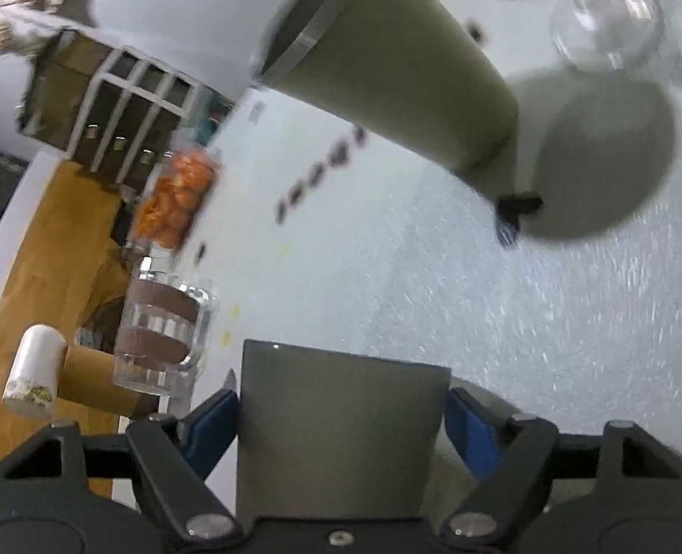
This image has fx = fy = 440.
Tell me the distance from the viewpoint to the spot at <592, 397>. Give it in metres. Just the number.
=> 0.114
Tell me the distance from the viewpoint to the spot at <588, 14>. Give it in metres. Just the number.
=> 0.152
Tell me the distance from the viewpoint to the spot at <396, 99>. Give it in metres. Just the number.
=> 0.147
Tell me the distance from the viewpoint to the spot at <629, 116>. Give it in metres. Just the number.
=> 0.128
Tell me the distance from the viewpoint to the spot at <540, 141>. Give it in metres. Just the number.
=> 0.161
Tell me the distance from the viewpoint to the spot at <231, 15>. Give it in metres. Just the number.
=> 1.059
